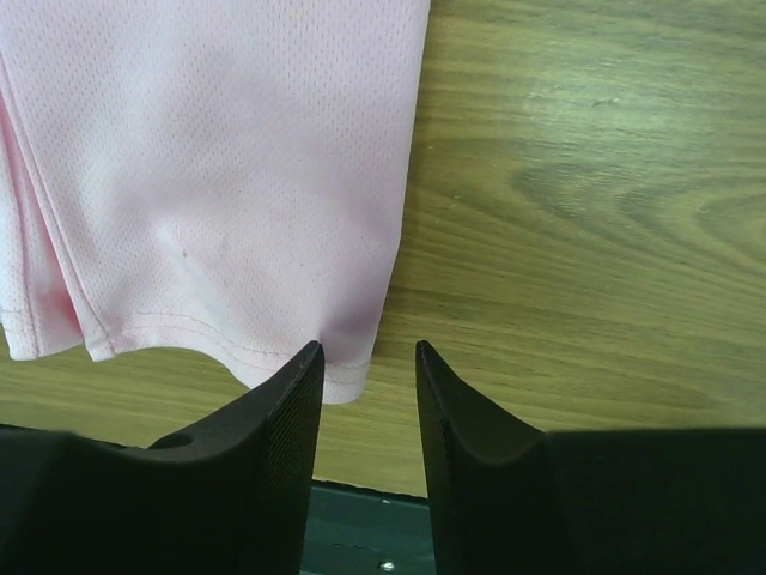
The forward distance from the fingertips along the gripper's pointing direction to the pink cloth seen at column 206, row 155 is 25 millimetres.
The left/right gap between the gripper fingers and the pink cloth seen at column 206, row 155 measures 41 millimetres to the left.
